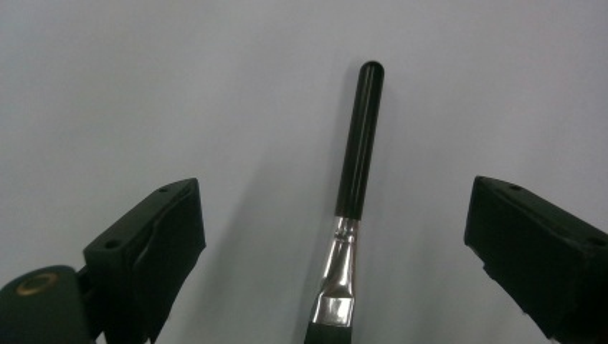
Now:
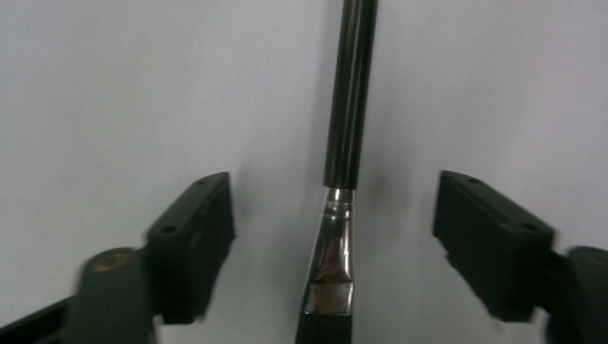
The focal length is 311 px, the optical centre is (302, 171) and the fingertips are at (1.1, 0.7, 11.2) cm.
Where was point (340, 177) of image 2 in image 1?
[349, 209]
